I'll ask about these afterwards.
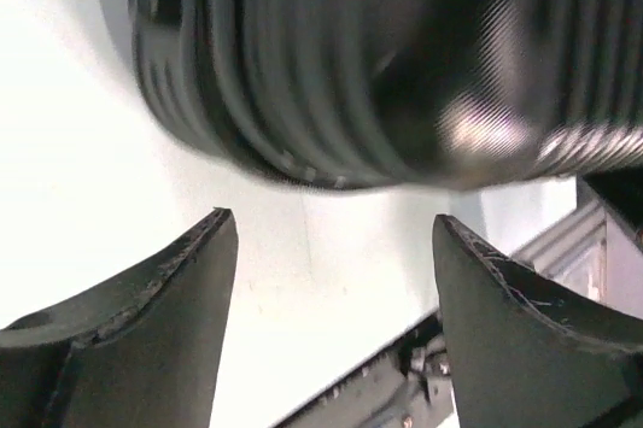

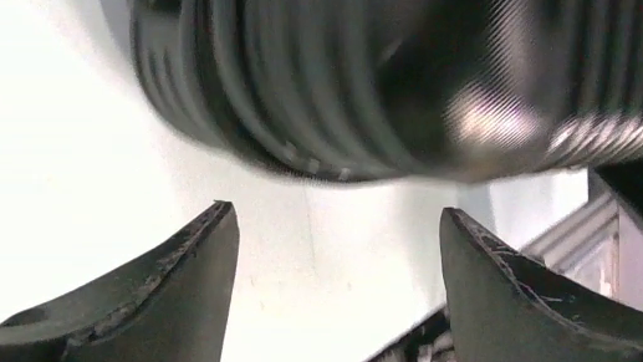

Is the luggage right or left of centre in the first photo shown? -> Right
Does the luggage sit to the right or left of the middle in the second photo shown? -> Right
